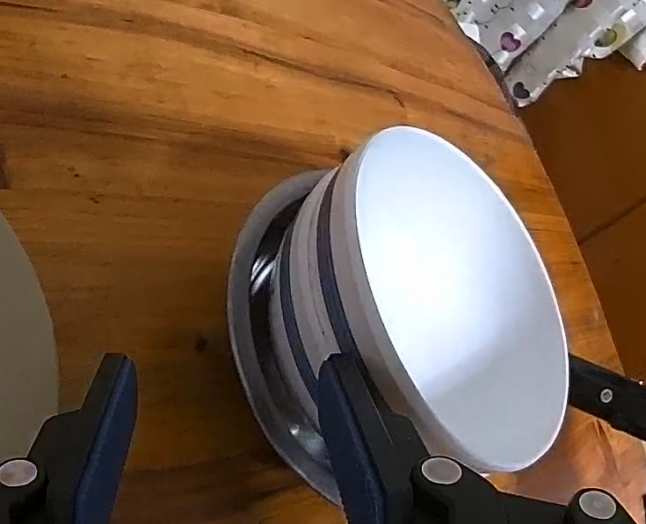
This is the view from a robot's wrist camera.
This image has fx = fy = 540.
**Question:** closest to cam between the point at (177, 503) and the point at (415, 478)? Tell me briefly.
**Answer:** The point at (415, 478), by the look of it.

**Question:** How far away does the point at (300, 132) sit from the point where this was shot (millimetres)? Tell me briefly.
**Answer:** Close to 267 mm.

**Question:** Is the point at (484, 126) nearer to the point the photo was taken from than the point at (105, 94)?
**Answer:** No

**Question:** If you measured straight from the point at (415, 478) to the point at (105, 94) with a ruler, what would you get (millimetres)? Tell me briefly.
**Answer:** They're about 192 mm apart.

